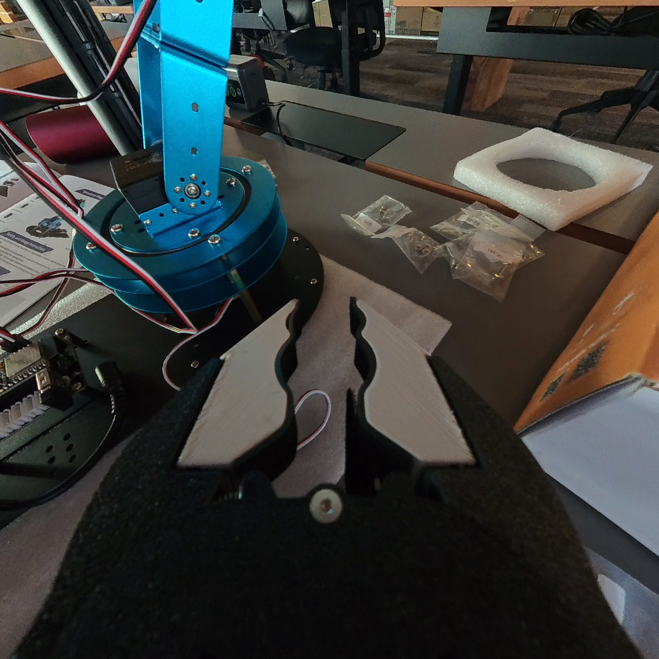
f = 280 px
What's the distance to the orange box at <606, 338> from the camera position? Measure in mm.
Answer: 113
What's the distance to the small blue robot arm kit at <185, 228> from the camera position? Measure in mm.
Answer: 154
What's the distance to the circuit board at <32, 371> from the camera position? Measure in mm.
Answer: 159
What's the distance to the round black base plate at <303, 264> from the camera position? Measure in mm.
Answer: 228
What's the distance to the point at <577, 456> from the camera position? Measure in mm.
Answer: 116
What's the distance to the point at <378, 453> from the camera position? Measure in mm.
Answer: 70
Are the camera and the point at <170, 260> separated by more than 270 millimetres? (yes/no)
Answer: no
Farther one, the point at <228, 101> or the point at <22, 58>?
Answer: point at <22, 58>
